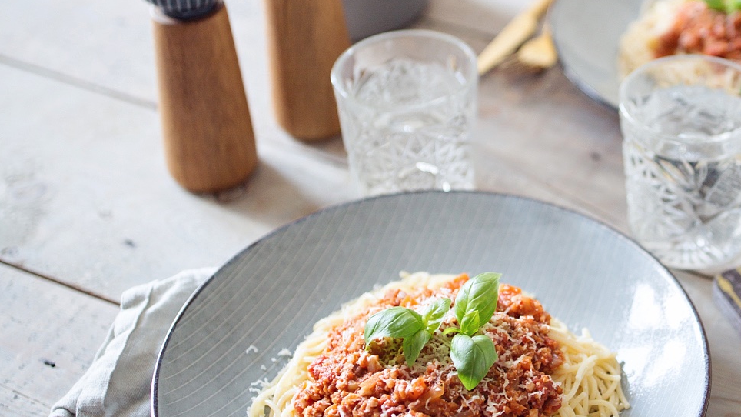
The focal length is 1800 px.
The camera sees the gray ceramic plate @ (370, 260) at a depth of 1.003 meters.
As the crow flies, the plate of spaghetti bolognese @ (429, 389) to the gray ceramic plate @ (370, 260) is 0.145 meters.
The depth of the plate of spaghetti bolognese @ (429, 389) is 0.877 meters.
